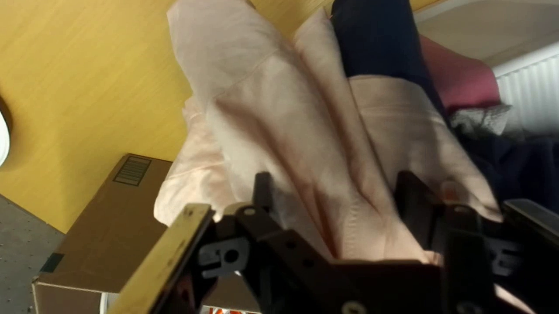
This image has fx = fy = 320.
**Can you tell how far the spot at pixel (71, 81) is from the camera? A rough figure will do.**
493 mm

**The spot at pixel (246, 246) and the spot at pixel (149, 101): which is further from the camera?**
The spot at pixel (149, 101)

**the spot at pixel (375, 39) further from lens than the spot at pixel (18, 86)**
No

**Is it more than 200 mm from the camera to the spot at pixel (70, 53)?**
Yes

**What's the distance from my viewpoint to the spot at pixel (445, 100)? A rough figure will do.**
238 mm

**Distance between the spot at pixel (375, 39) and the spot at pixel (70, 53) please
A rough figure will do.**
461 mm

